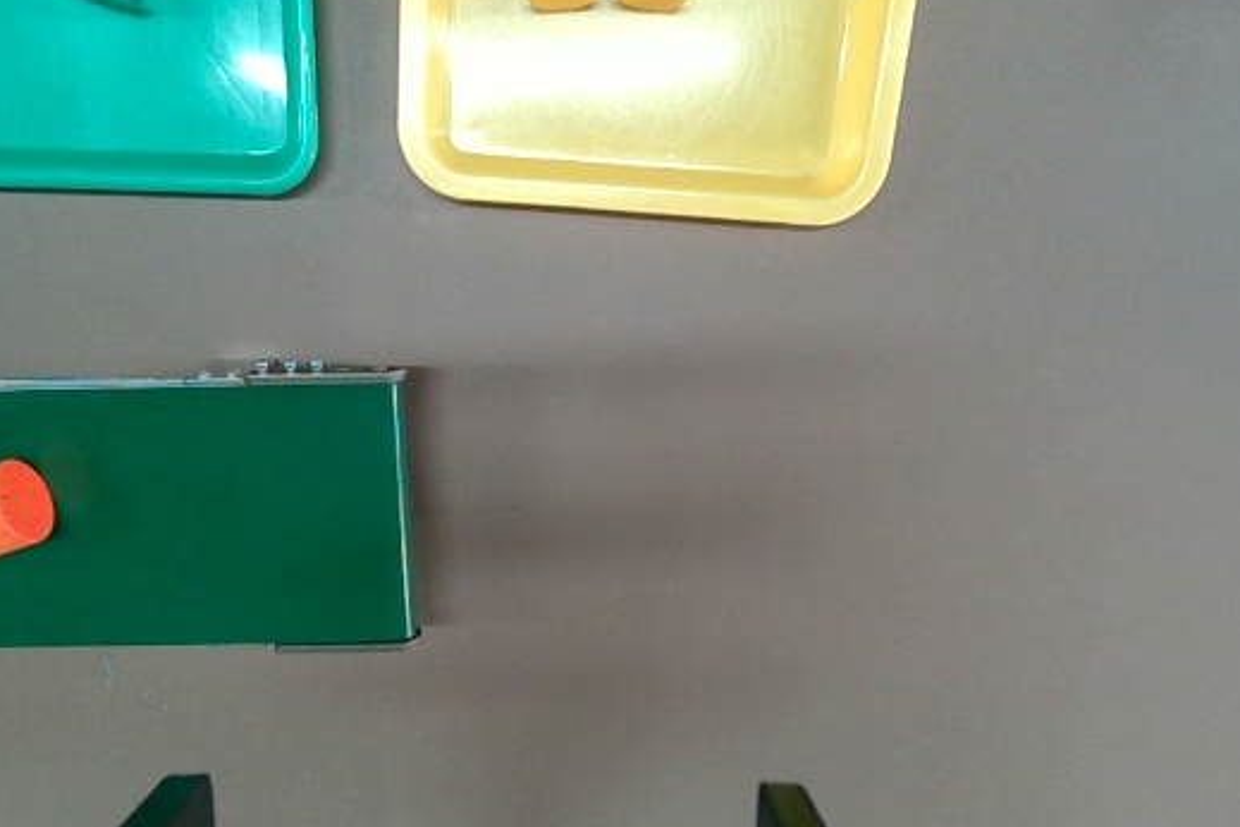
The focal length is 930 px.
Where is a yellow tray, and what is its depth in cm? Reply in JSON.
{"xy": [744, 106], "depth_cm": 51.5}
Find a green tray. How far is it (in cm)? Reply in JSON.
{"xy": [232, 510], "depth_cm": 50.4}
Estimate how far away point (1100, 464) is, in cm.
57.5
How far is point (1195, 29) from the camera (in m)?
0.505
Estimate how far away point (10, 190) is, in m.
0.519
